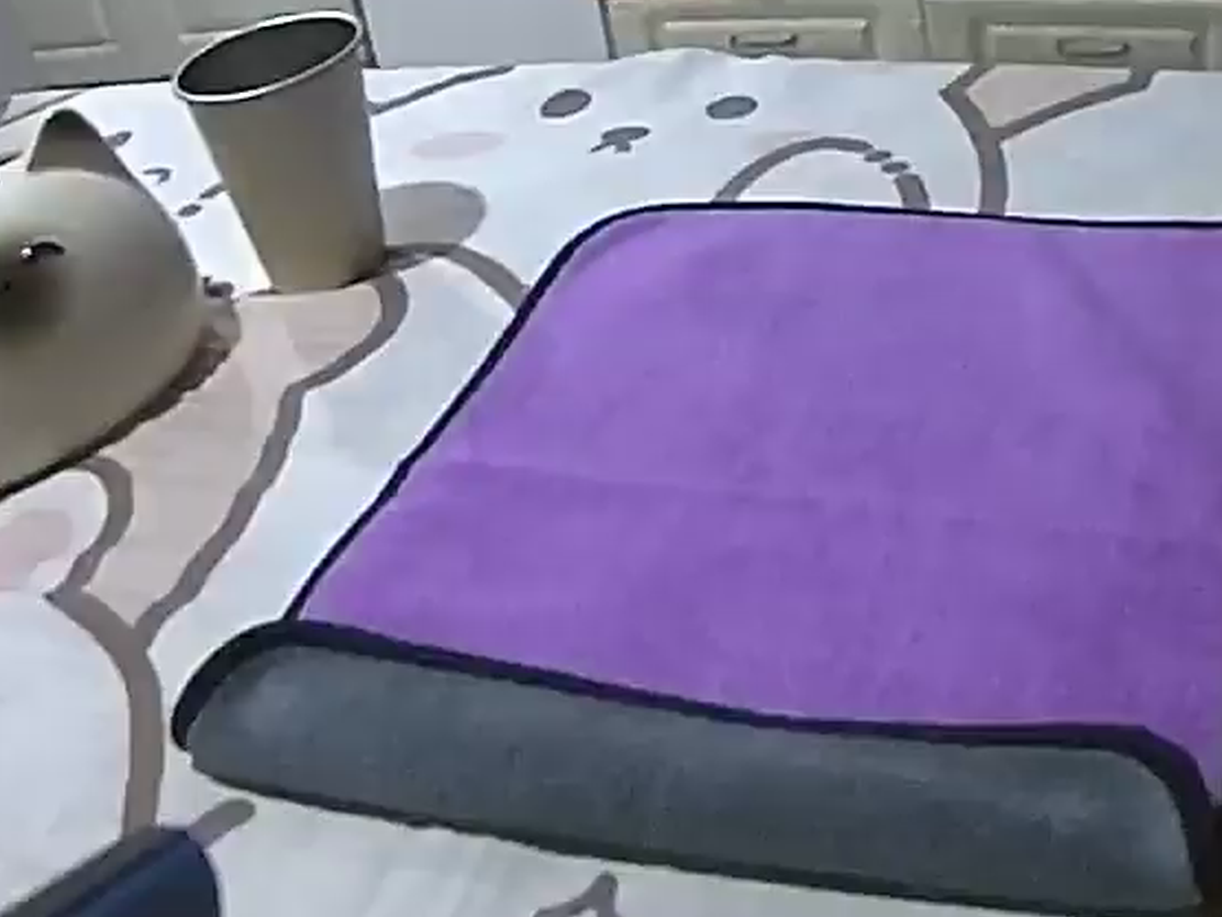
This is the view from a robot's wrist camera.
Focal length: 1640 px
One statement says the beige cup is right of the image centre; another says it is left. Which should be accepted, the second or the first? the second
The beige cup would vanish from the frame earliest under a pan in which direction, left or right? right
